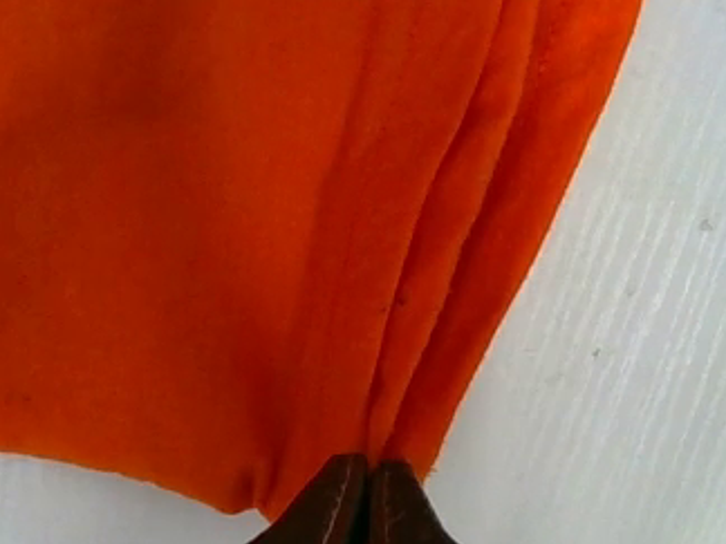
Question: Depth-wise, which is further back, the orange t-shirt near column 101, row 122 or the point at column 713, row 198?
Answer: point at column 713, row 198

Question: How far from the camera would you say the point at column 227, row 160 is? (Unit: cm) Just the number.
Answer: 15.5

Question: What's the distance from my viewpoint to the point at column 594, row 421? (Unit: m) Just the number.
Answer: 0.190

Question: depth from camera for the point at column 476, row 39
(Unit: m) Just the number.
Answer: 0.154

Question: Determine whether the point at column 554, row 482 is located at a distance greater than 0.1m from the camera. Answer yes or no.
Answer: yes

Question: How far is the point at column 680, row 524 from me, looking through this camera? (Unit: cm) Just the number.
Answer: 20.3

